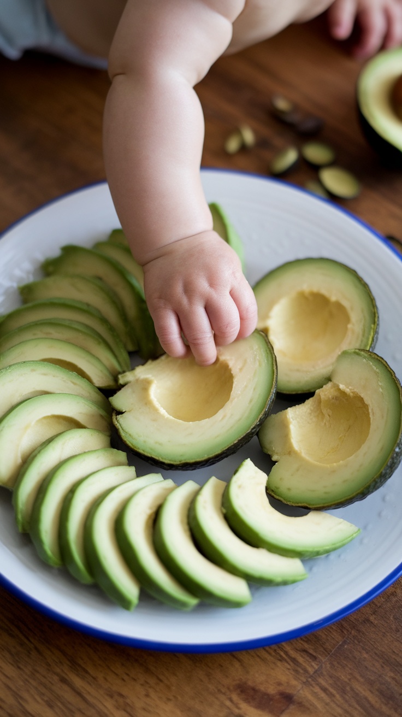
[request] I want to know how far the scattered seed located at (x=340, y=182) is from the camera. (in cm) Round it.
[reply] approximately 61cm
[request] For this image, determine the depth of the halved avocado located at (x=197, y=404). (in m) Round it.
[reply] approximately 0.49m
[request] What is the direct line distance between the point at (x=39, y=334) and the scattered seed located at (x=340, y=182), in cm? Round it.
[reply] approximately 22cm
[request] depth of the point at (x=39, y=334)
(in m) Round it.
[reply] approximately 0.49m
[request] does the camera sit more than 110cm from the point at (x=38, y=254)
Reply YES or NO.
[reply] NO
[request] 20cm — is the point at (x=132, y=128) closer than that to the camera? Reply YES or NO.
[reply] NO
